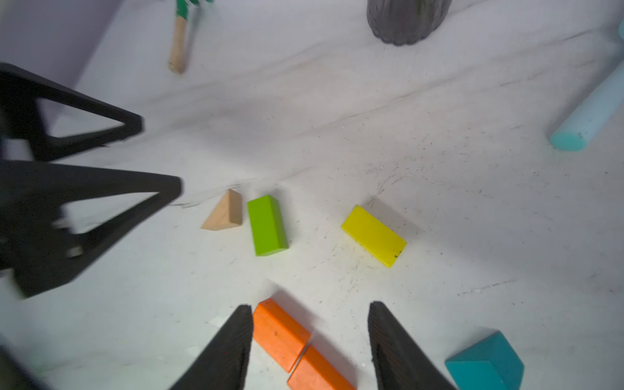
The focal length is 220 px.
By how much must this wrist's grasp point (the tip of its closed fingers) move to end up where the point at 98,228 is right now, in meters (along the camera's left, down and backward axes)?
(0.130, -0.028, -0.039)

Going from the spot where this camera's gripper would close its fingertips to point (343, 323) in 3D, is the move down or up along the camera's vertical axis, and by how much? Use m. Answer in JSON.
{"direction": "down", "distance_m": 0.081}

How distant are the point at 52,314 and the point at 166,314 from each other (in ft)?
0.664

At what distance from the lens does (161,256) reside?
304 millimetres

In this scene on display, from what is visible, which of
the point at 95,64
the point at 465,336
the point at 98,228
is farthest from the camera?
the point at 95,64

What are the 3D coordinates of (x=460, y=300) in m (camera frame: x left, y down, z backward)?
(-0.150, 0.101, -0.215)

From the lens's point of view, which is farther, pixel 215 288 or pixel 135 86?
pixel 135 86

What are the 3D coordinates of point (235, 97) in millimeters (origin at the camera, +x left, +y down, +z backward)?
(114, -137, -345)

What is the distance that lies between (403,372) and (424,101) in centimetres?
28.5

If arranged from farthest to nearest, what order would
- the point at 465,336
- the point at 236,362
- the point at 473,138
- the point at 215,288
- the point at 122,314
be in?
the point at 122,314 → the point at 215,288 → the point at 473,138 → the point at 465,336 → the point at 236,362

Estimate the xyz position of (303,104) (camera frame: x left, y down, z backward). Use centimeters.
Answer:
(0.7, -11.4, -31.3)

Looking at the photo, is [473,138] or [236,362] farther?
[473,138]

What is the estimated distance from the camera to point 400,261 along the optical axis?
0.773 feet

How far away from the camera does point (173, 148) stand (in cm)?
34.9

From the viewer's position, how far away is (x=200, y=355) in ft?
0.221

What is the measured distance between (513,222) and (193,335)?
37.6 centimetres

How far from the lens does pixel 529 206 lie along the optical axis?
0.221 m

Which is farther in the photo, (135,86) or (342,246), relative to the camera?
(135,86)

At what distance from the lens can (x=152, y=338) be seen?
277 millimetres

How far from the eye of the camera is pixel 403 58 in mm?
295

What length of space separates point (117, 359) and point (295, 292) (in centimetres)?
25.1

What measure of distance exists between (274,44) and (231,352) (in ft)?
1.284

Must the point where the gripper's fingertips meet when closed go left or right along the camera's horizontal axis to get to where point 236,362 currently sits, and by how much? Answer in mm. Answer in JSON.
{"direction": "left", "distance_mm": 26}

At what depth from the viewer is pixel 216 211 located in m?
0.268

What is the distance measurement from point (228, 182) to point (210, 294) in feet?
0.453

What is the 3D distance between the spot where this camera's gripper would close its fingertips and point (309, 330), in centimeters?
17.0

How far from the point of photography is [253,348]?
247 millimetres
